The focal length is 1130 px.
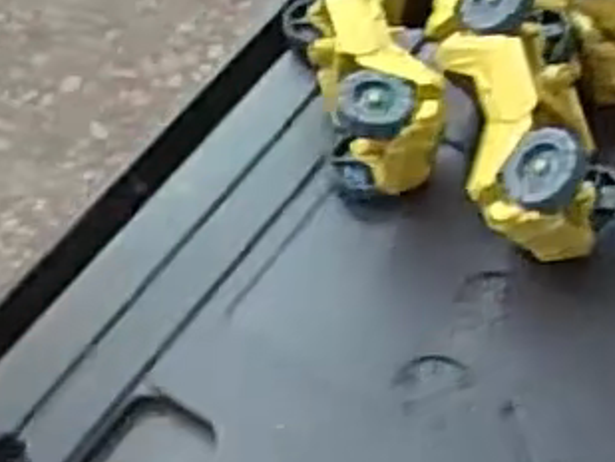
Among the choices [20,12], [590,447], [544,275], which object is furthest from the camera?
[20,12]

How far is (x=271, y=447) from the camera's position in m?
0.513

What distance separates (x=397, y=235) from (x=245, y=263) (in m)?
0.080

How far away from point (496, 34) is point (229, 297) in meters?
0.190

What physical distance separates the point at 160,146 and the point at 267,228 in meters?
0.084

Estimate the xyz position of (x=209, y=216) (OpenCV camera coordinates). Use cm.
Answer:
(-5.2, -0.8, 59.6)

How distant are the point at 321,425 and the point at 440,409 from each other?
0.056 metres

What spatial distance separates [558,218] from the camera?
20.74 inches

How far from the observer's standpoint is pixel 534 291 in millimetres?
552

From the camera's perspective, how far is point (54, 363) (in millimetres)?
549

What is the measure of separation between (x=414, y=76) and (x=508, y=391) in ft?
0.547

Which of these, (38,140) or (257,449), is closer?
(257,449)

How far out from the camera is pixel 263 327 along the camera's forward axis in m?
0.554

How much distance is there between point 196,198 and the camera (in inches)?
23.73

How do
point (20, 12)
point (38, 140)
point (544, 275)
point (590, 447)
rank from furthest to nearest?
1. point (20, 12)
2. point (38, 140)
3. point (544, 275)
4. point (590, 447)

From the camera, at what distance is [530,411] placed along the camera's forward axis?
1.680ft

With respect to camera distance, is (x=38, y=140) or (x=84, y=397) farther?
(x=38, y=140)

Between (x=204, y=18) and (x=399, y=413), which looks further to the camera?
(x=204, y=18)

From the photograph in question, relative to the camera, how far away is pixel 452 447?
1.672 feet

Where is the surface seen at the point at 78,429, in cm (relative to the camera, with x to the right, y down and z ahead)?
(-10.9, 9.4, 52.7)

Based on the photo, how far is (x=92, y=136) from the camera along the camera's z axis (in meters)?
0.811

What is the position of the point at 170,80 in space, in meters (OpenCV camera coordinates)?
(-0.102, -0.111, 0.838)

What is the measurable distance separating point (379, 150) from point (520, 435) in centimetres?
15.7
